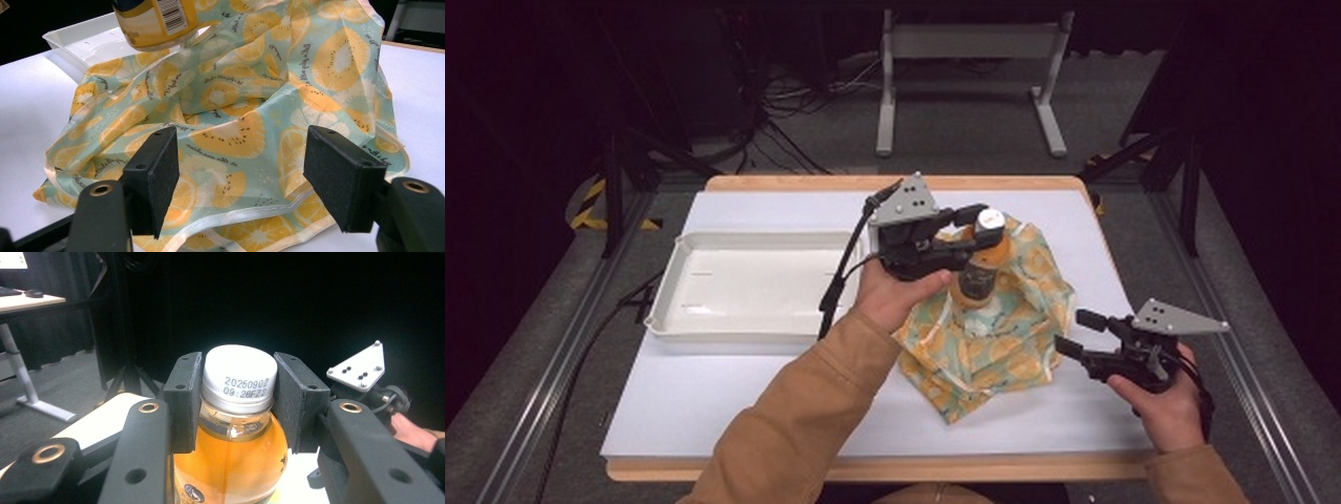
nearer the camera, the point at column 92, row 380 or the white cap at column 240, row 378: the white cap at column 240, row 378
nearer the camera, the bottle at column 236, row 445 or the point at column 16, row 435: the bottle at column 236, row 445
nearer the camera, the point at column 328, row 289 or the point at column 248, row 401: the point at column 248, row 401
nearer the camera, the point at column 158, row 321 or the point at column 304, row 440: the point at column 304, row 440
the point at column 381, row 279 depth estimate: 0.791 m
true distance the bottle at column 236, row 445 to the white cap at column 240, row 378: 0.029 m
